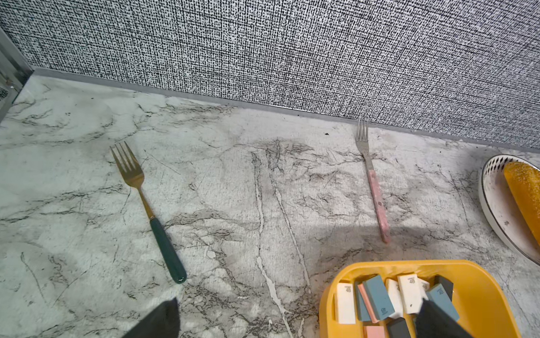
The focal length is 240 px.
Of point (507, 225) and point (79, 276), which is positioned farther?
point (507, 225)

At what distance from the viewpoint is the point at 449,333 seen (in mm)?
66

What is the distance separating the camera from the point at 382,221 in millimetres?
361

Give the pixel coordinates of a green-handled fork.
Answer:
(151, 212)

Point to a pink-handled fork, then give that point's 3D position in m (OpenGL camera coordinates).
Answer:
(376, 193), at (0.174, -0.038, -0.381)

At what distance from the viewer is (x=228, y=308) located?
0.946 ft

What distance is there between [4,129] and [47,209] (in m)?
0.125

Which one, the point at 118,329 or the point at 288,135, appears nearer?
the point at 118,329

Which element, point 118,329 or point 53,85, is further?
point 53,85

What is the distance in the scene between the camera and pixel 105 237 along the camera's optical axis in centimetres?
30.6

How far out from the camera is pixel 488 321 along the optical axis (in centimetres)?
28.2

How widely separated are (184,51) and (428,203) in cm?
45.8

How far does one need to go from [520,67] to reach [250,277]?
535 millimetres

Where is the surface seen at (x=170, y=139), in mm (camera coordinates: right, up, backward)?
(-145, 40, -376)

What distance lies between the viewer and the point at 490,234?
15.06 inches

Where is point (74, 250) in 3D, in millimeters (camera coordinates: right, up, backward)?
(-219, -86, -296)

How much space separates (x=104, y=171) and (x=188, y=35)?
212 mm

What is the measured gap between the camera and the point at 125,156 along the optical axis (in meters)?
0.352

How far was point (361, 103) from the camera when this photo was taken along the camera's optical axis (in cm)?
44.9
